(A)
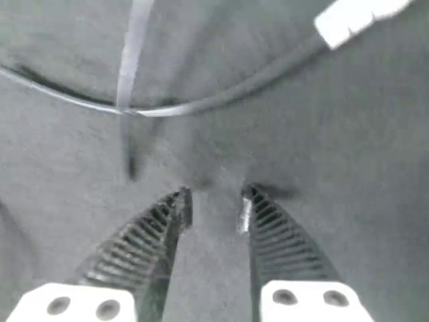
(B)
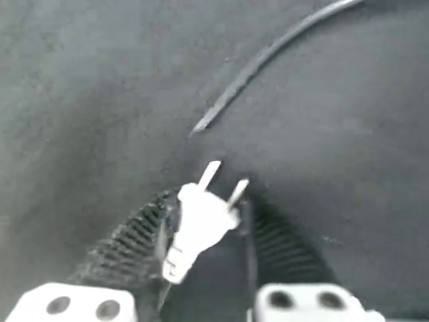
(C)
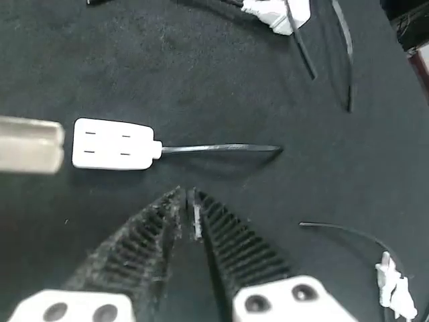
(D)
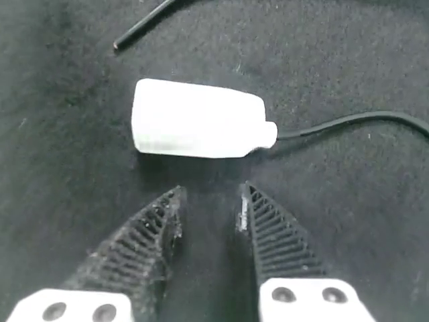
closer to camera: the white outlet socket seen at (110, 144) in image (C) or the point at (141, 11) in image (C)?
the white outlet socket seen at (110, 144) in image (C)
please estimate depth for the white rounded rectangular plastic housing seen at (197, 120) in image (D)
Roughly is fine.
11 cm
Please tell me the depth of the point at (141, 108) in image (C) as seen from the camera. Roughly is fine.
23 cm
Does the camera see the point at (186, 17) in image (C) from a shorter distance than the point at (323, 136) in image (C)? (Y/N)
Y
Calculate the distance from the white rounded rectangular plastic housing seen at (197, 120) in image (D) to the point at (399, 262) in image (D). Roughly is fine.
12 cm
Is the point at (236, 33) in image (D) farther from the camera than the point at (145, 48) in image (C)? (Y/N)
N
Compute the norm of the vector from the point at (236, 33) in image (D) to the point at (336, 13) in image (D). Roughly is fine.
5 cm
